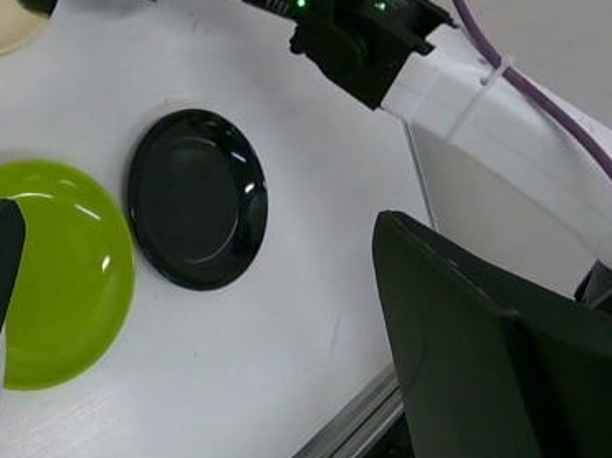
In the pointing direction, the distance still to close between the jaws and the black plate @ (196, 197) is 9.1 inches.
